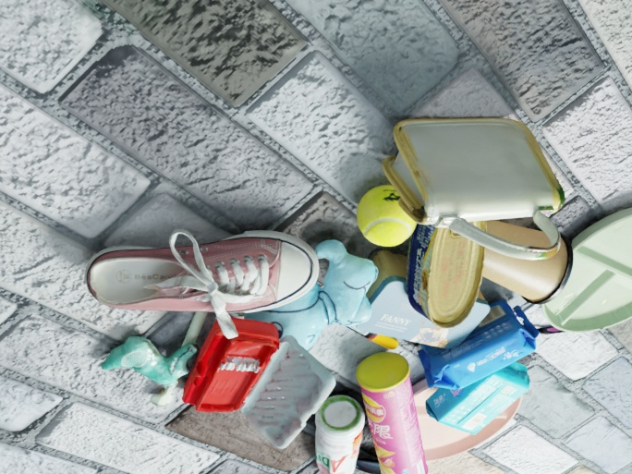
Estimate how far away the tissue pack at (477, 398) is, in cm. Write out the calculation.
Opposite edges: (428, 415), (529, 380)
Physical size ≈ 15.0 cm
Apparent size = √((529 - 428)² + (415 - 380)²) = 107 px
Focal length ≈ 850 px
Depth = focal length × physical size / apparent size = 850 × 15.0 / 107 = 119.2 cm
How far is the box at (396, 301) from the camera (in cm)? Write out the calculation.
Opposite edges: (369, 289), (478, 325)
Physical size ≈ 13.9 cm
Apparent size = √((478 - 369)² + (325 - 289)²) = 115 px
Depth = focal length × physical size / apparent size = 850 × 13.9 / 115 = 102.7 cm
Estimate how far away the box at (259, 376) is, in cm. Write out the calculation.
Opposite edges: (198, 351), (319, 409)
Physical size ≈ 15.7 cm
Apparent size = √((319 - 198)² + (409 - 351)²) = 134 px
Depth = focal length × physical size / apparent size = 850 × 15.7 / 134 = 99.6 cm
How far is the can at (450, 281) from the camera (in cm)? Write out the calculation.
Opposite edges: (443, 227), (443, 326)
Physical size ≈ 10.9 cm
Apparent size = 326 - 227 = 99 px
Depth = focal length × physical size / apparent size = 850 × 10.9 / 99 = 93.6 cm
